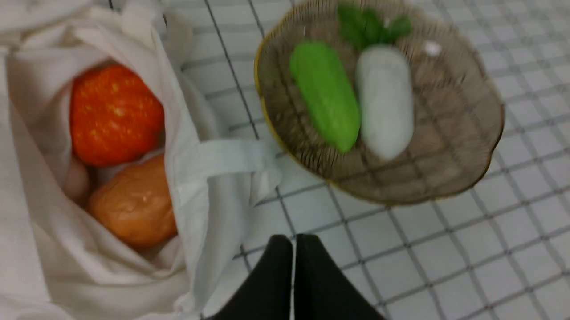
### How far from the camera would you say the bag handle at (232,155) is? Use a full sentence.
The bag handle at (232,155) is at a depth of 10.5 inches.

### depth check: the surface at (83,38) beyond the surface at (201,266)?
Yes

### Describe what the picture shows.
A dark gripper points toward a white-tiled surface where an open white fabric bag of produce-like items sits beside a round bowl with a few more items in it.

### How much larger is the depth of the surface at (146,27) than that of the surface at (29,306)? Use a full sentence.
How much farther the surface at (146,27) is than the surface at (29,306) from the camera: 3.2 inches.

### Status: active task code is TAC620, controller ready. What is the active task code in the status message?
TAC620

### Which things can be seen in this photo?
A white cloth bag with a red-orange item and a brown item inside, and a bowl holding a bright green item, a white item and some green leaves, on a tiled surface.

